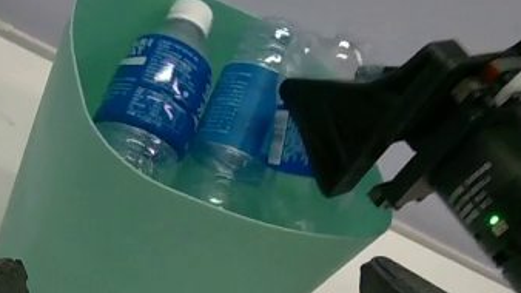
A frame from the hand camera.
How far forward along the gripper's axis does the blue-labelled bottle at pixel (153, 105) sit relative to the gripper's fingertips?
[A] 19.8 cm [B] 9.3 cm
A
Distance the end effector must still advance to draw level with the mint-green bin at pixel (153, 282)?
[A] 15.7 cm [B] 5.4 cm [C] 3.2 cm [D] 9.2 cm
D
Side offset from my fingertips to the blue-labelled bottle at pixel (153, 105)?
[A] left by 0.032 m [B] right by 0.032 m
A
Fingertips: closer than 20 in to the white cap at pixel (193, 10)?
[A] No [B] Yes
B
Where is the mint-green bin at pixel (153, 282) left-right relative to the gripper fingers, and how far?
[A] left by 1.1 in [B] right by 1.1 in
A
